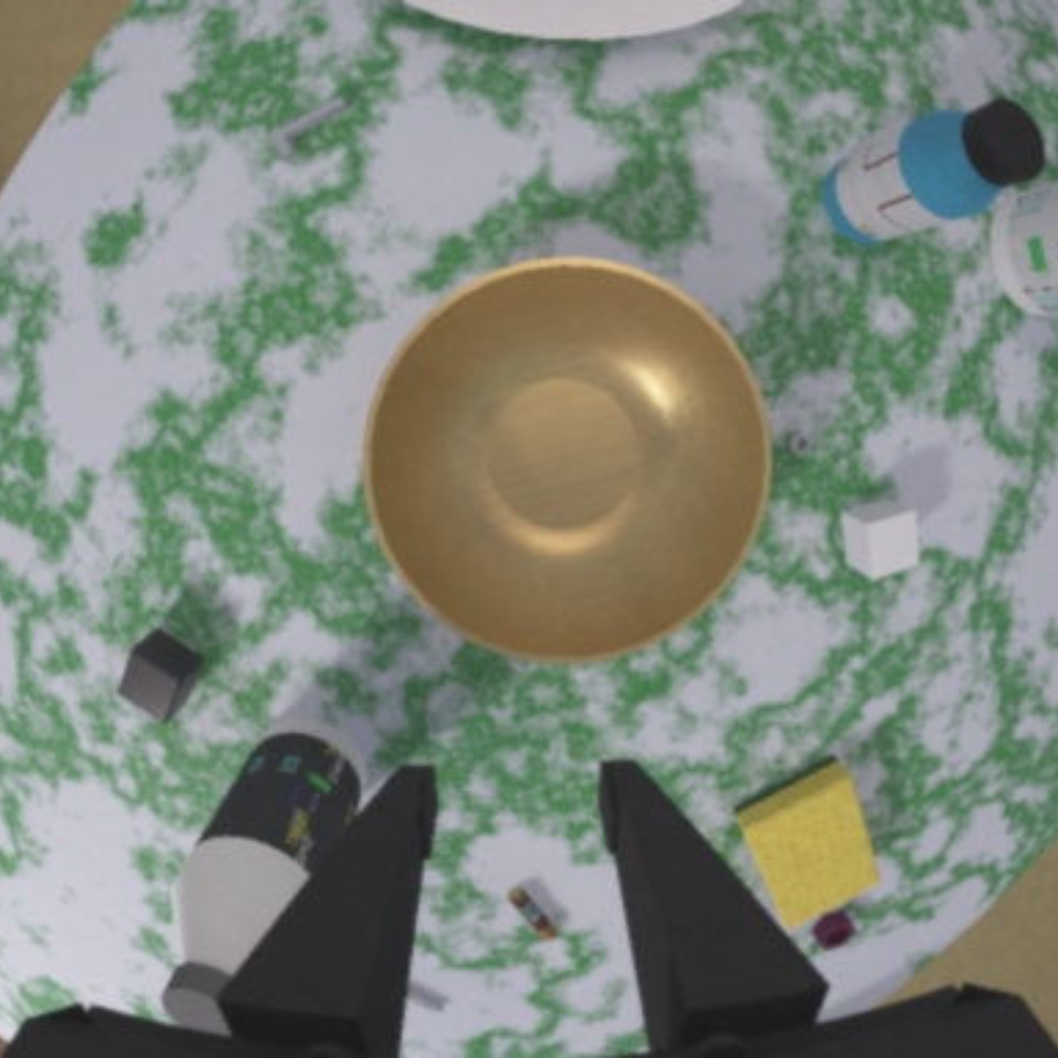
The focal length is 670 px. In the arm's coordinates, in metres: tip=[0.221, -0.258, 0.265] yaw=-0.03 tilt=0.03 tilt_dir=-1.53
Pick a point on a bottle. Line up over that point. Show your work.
Bottle: at (257, 858)
Where the gripper would land: (511, 528)
Offset right in the image ≈ -0.098 m
Offset up in the image ≈ -0.101 m
Image right, in the arm's axes = (cos(yaw), sin(yaw)) = (cos(-0.03), sin(-0.03)) = (1.000, -0.030)
Image up, in the arm's axes = (-sin(yaw), cos(yaw)) = (0.030, 1.000)
Move = offset right * image right + offset up * image up = -0.098 * (1.000, -0.030) + (-0.101) * (0.030, 1.000) = (-0.101, -0.098) m
Target = tip + move = (0.221, -0.258) + (-0.101, -0.098) = (0.120, -0.356) m
Distance to move = sqrt((-0.101)^2 + (-0.098)^2) = 0.141 m
Lined up before the move (within 0.02 m)? 0.141 >= 0.02, so no
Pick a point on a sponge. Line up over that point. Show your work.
Sponge: at (811, 841)
Where the gripper would land: (511, 528)
Offset right in the image ≈ 0.162 m
Offset up in the image ≈ -0.176 m
Image right, in the arm's axes = (cos(yaw), sin(yaw)) = (cos(-0.03), sin(-0.03)) = (1.000, -0.030)
Image up, in the arm's axes = (-sin(yaw), cos(yaw)) = (0.030, 1.000)
Move = offset right * image right + offset up * image up = 0.162 * (1.000, -0.030) + (-0.176) * (0.030, 1.000) = (0.157, -0.181) m
Target = tip + move = (0.221, -0.258) + (0.157, -0.181) = (0.378, -0.439) m
Distance to move = sqrt(0.157^2 + (-0.181)^2) = 0.240 m
Lined up before the move (within 0.02 m)? 0.240 >= 0.02, so no
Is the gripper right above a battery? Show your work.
Battery: at (533, 913)
Where the gripper would land: (511, 528)
Offset right in the image ≈ 0.008 m
Offset up in the image ≈ -0.227 m
Image right, in the arm's axes = (cos(yaw), sin(yaw)) = (cos(-0.03), sin(-0.03)) = (1.000, -0.030)
Image up, in the arm's axes = (-sin(yaw), cos(yaw)) = (0.030, 1.000)
Move = offset right * image right + offset up * image up = 0.008 * (1.000, -0.030) + (-0.227) * (0.030, 1.000) = (0.001, -0.227) m
Target = tip + move = (0.221, -0.258) + (0.001, -0.227) = (0.222, -0.485) m
Distance to move = sqrt(0.001^2 + (-0.227)^2) = 0.227 m
Lined up (within 0.02 m)? 0.227 >= 0.02, so no
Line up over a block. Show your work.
Block: at (880, 538)
Where the gripper would land: (511, 528)
Offset right in the image ≈ 0.168 m
Offset up in the image ≈ -0.003 m
Image right, in the arm's axes = (cos(yaw), sin(yaw)) = (cos(-0.03), sin(-0.03)) = (1.000, -0.030)
Image up, in the arm's axes = (-sin(yaw), cos(yaw)) = (0.030, 1.000)
Move = offset right * image right + offset up * image up = 0.168 * (1.000, -0.030) + (-0.003) * (0.030, 1.000) = (0.168, -0.008) m
Target = tip + move = (0.221, -0.258) + (0.168, -0.008) = (0.389, -0.266) m
Distance to move = sqrt(0.168^2 + (-0.008)^2) = 0.168 m
Lined up before the move (within 0.02 m)? 0.168 >= 0.02, so no
